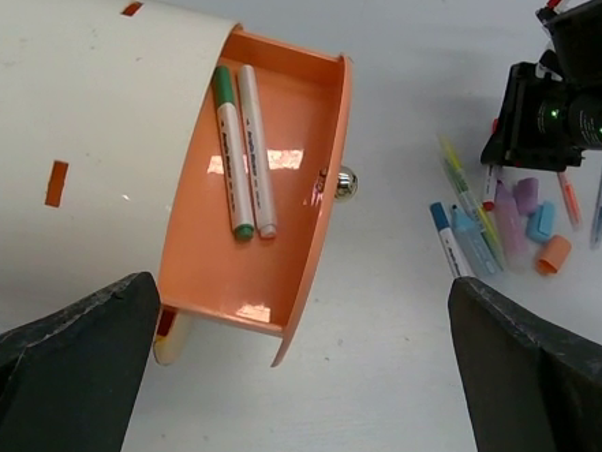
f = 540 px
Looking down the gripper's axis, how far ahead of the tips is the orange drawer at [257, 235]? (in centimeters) 12.2 cm
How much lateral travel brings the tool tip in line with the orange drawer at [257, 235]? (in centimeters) left 3.4 cm
